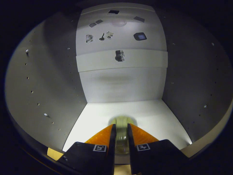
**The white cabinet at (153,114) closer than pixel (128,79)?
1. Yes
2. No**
1.

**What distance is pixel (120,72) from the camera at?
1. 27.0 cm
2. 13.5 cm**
1.

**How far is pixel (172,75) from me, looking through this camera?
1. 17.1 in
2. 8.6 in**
2.

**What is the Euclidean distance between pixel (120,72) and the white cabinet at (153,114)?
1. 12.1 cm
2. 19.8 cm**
2.

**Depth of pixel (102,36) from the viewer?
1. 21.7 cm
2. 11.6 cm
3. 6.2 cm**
1.

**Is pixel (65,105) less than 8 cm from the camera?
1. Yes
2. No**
2.

